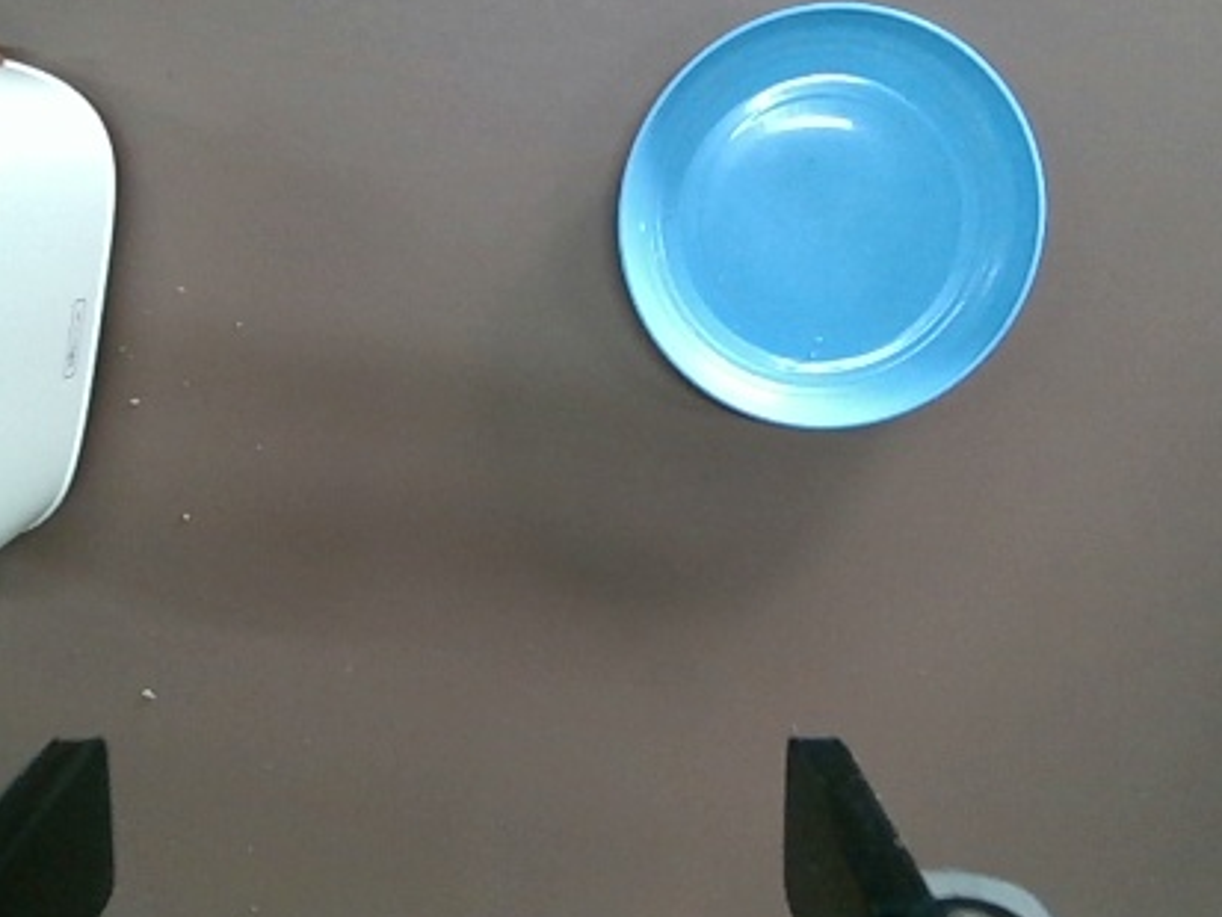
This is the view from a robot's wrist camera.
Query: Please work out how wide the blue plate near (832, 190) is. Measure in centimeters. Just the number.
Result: 19.6
